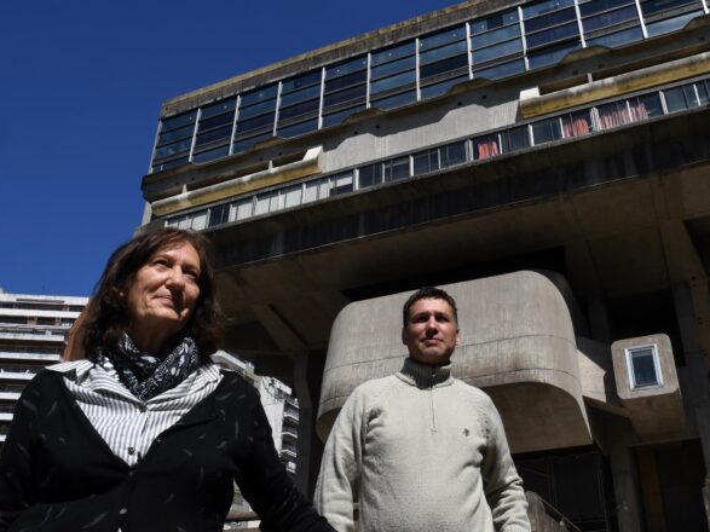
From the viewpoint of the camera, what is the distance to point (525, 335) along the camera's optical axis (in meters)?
16.6

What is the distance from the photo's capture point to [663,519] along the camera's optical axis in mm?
21399

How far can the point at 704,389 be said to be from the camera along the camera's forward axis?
19.1 metres

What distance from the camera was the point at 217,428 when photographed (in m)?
1.97

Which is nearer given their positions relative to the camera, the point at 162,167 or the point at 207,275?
the point at 207,275

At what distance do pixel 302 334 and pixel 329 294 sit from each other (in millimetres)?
3467

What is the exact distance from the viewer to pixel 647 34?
2062 cm

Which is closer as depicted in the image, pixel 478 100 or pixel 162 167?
pixel 478 100

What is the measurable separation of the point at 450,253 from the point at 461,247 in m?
0.53

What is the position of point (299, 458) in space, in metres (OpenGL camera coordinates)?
(-2.14, -7.48, -25.28)

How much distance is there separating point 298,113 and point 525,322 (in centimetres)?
1407

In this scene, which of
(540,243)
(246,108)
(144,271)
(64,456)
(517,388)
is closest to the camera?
(64,456)

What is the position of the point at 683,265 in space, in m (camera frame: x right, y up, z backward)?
(10.64, 0.02, -20.19)

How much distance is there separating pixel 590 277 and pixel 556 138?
5.91 m

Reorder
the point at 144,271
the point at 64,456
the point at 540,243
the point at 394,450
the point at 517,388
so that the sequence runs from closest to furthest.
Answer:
the point at 64,456 → the point at 144,271 → the point at 394,450 → the point at 517,388 → the point at 540,243

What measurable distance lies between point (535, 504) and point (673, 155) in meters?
11.8

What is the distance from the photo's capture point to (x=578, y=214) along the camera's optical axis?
18645mm

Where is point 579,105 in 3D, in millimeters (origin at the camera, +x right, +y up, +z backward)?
(7346, 5240, -20625)

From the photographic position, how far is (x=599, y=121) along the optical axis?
17.8 metres

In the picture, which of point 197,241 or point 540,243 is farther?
point 540,243

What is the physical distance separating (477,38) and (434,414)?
22794 millimetres

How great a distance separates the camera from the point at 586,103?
67.7ft

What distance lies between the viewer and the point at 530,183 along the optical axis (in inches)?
723
